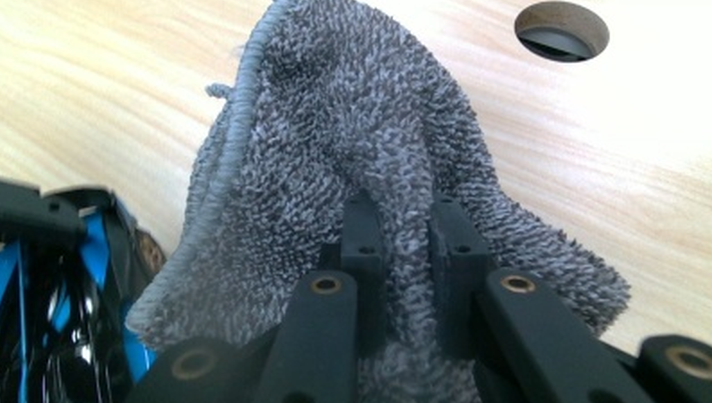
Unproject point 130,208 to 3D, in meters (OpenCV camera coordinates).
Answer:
(-0.103, 0.003, 0.178)

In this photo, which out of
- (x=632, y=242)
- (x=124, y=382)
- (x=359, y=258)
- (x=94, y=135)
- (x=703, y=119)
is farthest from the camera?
(x=94, y=135)

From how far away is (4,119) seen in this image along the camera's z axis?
0.211 m

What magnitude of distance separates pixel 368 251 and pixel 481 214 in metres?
0.039

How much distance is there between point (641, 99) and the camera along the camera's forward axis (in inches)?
7.19

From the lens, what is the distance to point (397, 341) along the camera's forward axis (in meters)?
0.082

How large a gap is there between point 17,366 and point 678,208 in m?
0.244

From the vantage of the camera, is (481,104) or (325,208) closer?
(325,208)

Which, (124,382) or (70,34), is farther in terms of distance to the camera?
(70,34)

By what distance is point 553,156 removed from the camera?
0.565 ft

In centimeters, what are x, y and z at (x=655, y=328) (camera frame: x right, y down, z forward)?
(10.7, 4.6, 13.7)

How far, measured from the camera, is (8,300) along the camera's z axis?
13.1 centimetres

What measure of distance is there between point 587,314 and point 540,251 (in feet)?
0.055

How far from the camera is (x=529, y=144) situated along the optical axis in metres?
0.177

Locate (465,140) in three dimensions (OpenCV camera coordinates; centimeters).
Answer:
(3.0, -1.7, 10.6)

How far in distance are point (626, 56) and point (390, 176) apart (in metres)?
0.182

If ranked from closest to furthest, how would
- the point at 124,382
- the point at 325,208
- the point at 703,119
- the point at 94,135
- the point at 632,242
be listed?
1. the point at 325,208
2. the point at 124,382
3. the point at 632,242
4. the point at 703,119
5. the point at 94,135

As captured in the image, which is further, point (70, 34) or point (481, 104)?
point (70, 34)

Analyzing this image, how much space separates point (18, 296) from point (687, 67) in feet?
0.985

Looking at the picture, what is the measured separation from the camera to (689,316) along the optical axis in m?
0.138

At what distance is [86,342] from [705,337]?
0.208 metres

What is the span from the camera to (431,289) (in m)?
0.082

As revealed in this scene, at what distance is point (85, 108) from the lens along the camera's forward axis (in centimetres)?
21.0
